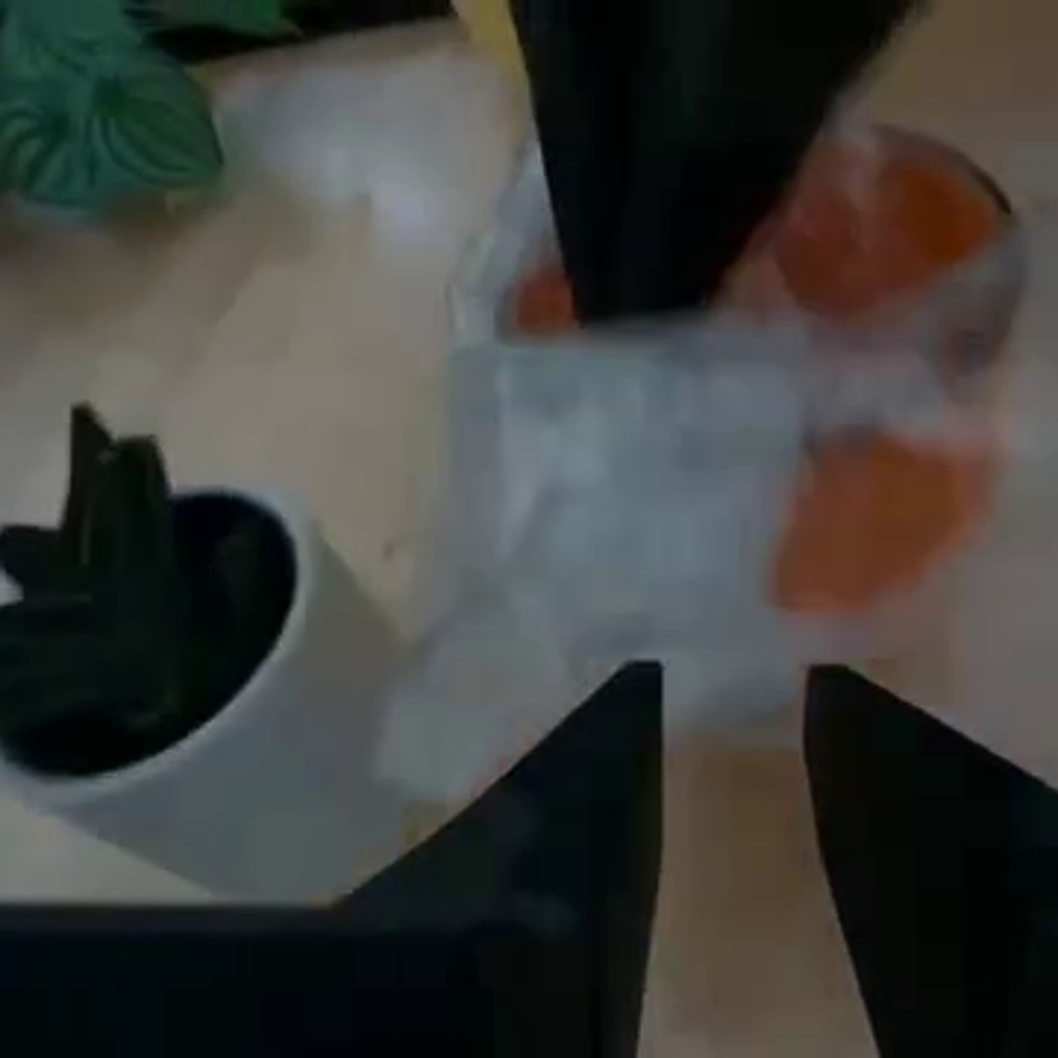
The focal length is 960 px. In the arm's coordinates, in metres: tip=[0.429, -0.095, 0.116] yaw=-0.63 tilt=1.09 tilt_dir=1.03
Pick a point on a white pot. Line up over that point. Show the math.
White pot: pixel (260, 809)
Going straight down, the gripper lands at: (786, 995)
Error right in the picture ≈ -0.099 m
Error up in the picture ≈ 0.027 m
Picture right, in the arm's axes = (cos(yaw), sin(yaw)) = (cos(-0.63), sin(-0.63)) = (0.808, -0.589)
Picture up, in the arm's axes = (-sin(yaw), cos(yaw)) = (0.589, 0.808)
Move = error right * picture right + error up * picture up = -0.099 * (0.808, -0.589) + 0.027 * (0.589, 0.808) = (-0.064, 0.080) m
Goal = tip + move = (0.429, -0.095) + (-0.064, 0.080) = (0.365, -0.015) m
Length of the move = sqrt((-0.064)^2 + 0.080^2) = 0.102 m
Lined up already (within 0.02 m)? 0.102 >= 0.02, so no
